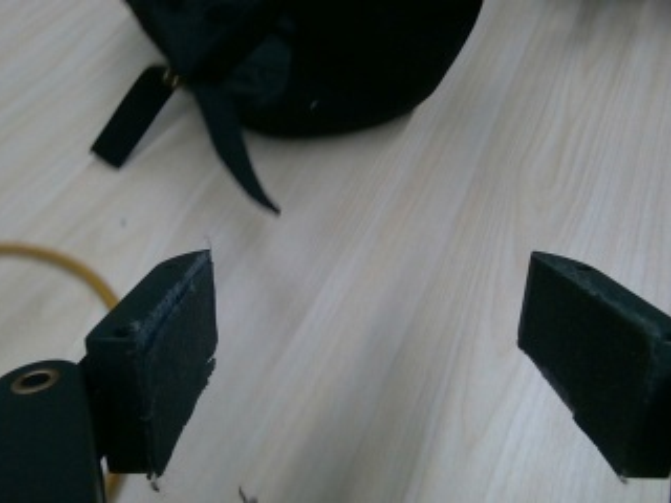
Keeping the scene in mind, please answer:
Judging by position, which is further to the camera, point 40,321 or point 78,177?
point 78,177

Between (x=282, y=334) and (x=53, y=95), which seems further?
(x=53, y=95)

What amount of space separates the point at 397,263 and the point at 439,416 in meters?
0.069

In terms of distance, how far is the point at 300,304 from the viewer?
200 millimetres

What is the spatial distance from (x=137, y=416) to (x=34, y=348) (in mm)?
153

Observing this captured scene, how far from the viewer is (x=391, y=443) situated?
0.564 feet

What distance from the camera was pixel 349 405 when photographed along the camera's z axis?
17.9 centimetres

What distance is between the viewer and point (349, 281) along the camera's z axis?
20.6cm

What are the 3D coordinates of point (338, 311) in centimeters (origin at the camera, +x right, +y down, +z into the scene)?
(0.1, 2.6, 19.9)

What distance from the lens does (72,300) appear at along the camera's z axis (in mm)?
198

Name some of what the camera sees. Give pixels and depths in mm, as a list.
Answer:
- cap (336, 63): 251 mm

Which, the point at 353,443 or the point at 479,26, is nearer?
the point at 353,443

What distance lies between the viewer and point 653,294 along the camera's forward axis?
8.06 inches

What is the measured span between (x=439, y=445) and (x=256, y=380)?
75 millimetres

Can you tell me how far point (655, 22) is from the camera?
309 millimetres

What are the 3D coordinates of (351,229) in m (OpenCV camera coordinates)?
(0.008, -0.011, 0.221)

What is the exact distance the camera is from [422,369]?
18.6 centimetres

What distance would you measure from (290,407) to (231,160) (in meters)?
0.110
